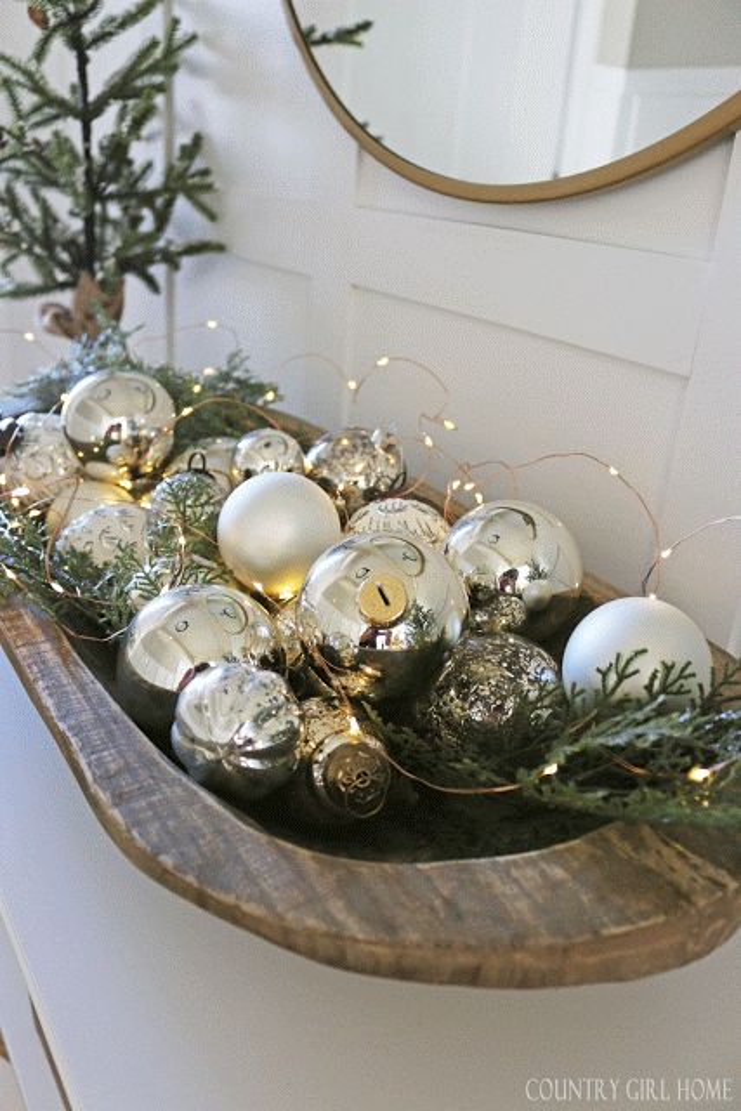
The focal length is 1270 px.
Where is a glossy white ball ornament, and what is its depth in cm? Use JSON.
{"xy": [630, 637], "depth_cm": 76.6}
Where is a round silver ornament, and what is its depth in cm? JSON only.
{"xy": [382, 613], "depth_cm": 76.8}
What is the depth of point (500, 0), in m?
0.99
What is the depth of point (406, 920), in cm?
60.4
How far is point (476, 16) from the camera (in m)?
1.02
